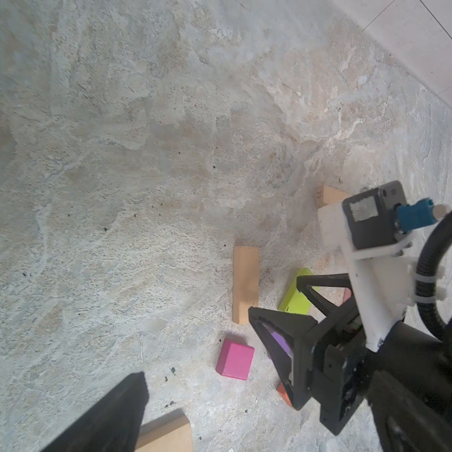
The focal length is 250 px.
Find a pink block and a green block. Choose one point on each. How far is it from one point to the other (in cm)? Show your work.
Pink block: at (237, 353), depth ≈ 25.1 cm
Green block: at (295, 303), depth ≈ 29.8 cm
Gap in the image plane ≈ 7.3 cm
Depth gap = 29.8 - 25.1 = 4.7 cm
Straight-line distance = √(gap in the image plane² + depth gap²) = √(7.3² + 4.7²) = 8.7 cm
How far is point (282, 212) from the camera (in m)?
0.318
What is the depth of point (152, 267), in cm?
22.9
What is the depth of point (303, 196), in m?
0.340
